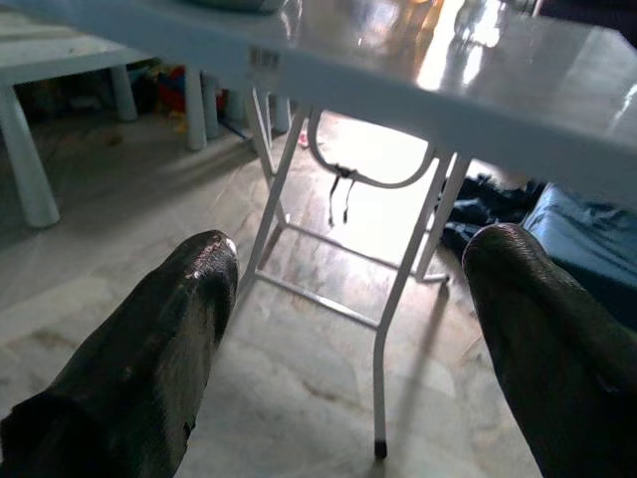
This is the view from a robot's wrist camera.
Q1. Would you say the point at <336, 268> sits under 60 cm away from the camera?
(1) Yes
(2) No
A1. (2)

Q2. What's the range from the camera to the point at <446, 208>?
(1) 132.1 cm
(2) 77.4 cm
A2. (2)

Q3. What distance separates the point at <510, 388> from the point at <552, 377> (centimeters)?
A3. 1.6 cm

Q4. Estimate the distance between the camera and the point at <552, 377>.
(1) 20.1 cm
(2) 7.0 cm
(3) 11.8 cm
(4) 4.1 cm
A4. (2)

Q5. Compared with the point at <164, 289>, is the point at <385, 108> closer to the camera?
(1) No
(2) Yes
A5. (1)

